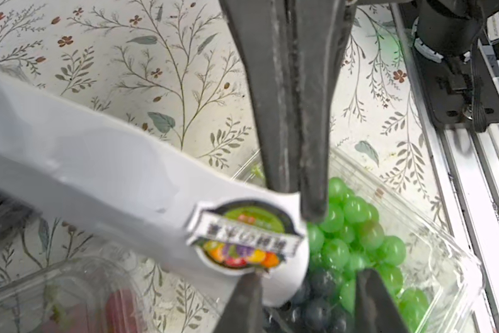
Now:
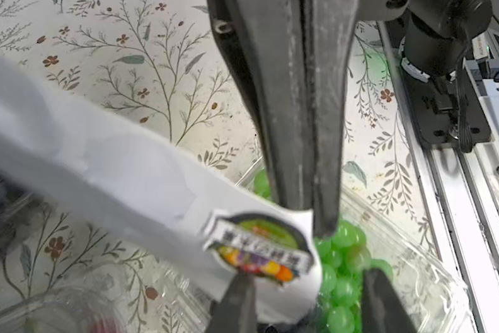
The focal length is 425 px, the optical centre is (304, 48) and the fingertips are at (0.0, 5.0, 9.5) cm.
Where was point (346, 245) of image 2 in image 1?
[359, 220]
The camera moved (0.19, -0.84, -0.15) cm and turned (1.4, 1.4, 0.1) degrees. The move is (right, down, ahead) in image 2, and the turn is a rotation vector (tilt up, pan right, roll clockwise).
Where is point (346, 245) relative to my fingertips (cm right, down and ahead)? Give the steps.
Same point in image 1: (359, 220)
Lens distortion: small, but non-square pixels can throw off triangulation
Depth ≈ 29.9 cm
Right of the camera ≈ 3.0 cm
Down from the camera ≈ 12.9 cm
From the fingertips = (right, down, depth) - fingertips = (3.0, 12.9, 29.9) - (0.0, 5.0, 9.5) = (3.0, 7.9, 20.4) cm
Between the fingers? no
